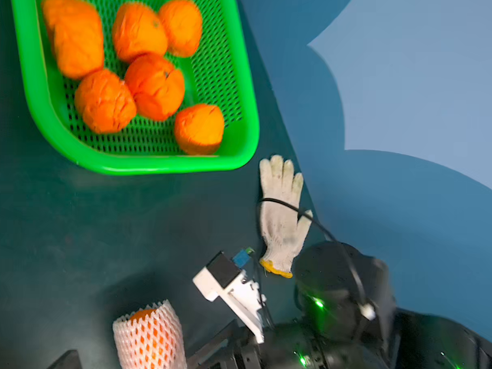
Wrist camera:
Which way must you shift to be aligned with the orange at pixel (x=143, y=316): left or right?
Left, no doubt.
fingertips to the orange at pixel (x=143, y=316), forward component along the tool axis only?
I'd say 134 millimetres.
